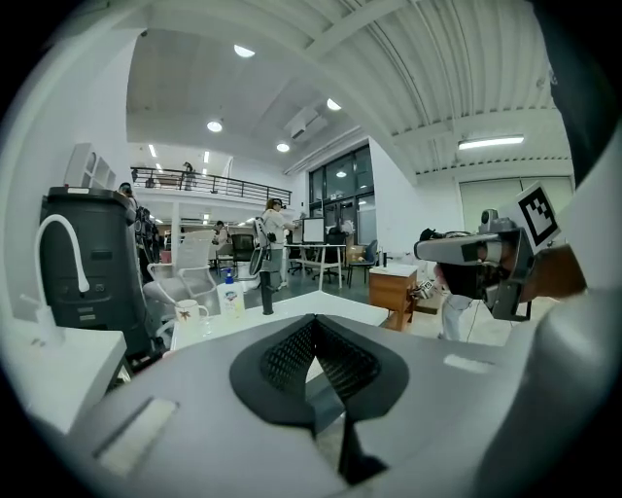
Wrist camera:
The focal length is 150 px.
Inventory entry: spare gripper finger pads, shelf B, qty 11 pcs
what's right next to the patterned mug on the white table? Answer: a pump bottle
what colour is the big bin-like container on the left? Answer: dark grey or black
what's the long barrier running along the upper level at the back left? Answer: a railing
Depth estimate for the spot near 187,312, please. (Unit: feet) Roughly is fine. Say it as you would aloud. Answer: one foot
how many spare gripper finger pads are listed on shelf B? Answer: The entry lists 11 pcs of spare gripper finger pads.
